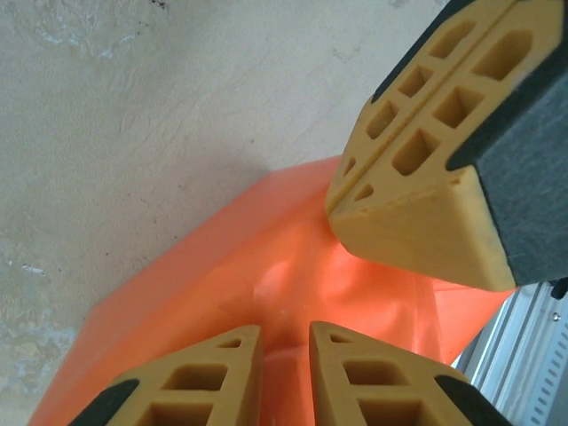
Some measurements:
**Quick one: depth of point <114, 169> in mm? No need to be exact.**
214 mm

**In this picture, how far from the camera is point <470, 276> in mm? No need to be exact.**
74 mm

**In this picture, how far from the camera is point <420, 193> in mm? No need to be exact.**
66 mm

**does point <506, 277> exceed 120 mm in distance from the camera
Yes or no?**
no

